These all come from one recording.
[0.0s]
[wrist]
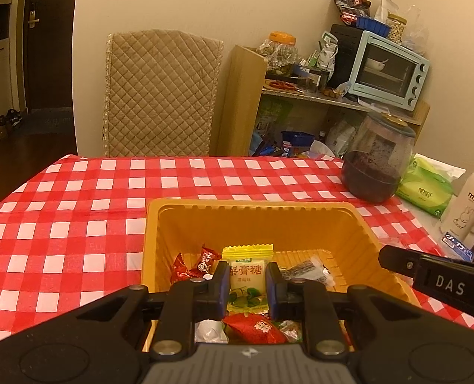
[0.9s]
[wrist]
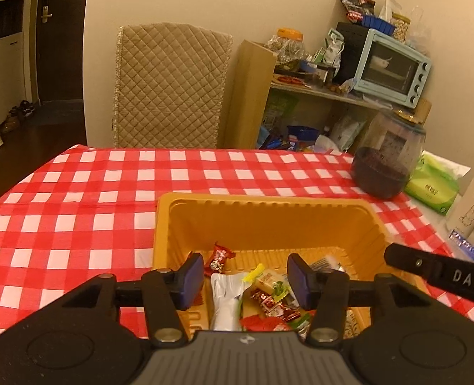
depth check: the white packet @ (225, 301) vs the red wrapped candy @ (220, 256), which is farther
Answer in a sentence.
For the white packet @ (225, 301) versus the red wrapped candy @ (220, 256), the deeper object is the red wrapped candy.
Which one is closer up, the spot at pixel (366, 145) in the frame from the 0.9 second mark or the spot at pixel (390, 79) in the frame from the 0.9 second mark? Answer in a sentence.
Of the spot at pixel (366, 145) in the frame from the 0.9 second mark and the spot at pixel (390, 79) in the frame from the 0.9 second mark, the one in front from the camera's view is the spot at pixel (366, 145) in the frame from the 0.9 second mark.
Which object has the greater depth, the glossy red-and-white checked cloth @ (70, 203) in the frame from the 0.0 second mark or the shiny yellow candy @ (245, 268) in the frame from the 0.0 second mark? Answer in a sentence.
Out of the glossy red-and-white checked cloth @ (70, 203) in the frame from the 0.0 second mark and the shiny yellow candy @ (245, 268) in the frame from the 0.0 second mark, the one further from the camera is the glossy red-and-white checked cloth.
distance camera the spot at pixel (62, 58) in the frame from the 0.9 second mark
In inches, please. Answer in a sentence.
By my estimate, the spot at pixel (62, 58) in the frame from the 0.9 second mark is 80.8 inches from the camera.
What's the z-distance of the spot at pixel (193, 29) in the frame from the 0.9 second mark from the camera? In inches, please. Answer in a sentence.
The spot at pixel (193, 29) in the frame from the 0.9 second mark sits 32.7 inches from the camera.
